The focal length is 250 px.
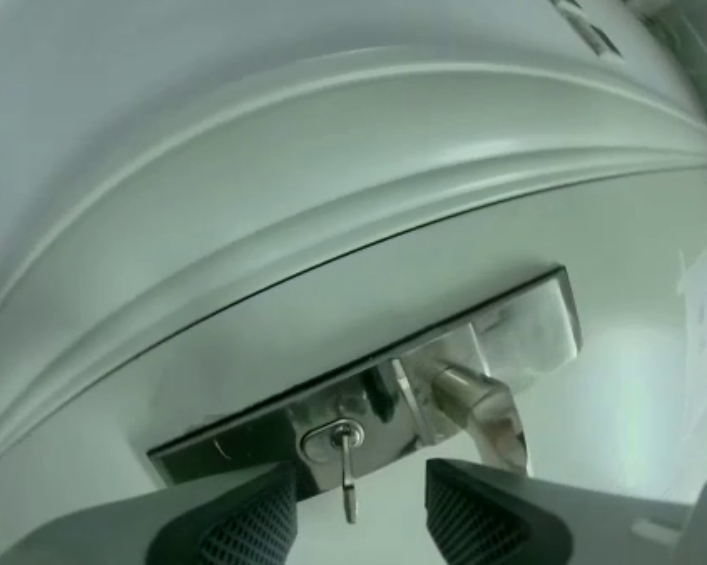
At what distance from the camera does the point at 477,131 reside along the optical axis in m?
0.151

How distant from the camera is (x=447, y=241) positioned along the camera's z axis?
0.152 metres

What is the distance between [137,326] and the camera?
0.381 ft

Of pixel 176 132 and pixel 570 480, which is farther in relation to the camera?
pixel 570 480

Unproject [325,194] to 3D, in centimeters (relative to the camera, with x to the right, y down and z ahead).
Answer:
(-1.5, -4.9, 13.8)

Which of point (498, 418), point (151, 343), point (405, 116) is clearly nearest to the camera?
point (498, 418)

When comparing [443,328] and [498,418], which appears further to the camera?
[443,328]

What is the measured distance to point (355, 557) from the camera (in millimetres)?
129

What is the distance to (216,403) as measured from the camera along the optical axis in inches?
4.80

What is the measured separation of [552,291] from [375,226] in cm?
13.4

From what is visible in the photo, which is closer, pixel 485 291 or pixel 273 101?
pixel 273 101

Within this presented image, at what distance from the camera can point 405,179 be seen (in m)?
0.147

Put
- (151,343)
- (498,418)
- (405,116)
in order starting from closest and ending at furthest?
(498,418)
(151,343)
(405,116)

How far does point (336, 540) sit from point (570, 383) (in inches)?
9.14

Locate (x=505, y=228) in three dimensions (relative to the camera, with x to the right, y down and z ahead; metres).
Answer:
(0.103, -0.040, 0.159)

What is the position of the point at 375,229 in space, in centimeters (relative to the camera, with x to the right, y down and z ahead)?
(1.2, -3.0, 14.6)

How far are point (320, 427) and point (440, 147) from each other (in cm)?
18.0

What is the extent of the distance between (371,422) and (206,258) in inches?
5.05

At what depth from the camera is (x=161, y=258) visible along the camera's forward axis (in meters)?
0.120

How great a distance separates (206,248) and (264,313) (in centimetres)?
4.7

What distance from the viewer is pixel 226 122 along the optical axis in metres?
0.124

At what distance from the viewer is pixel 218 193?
127mm
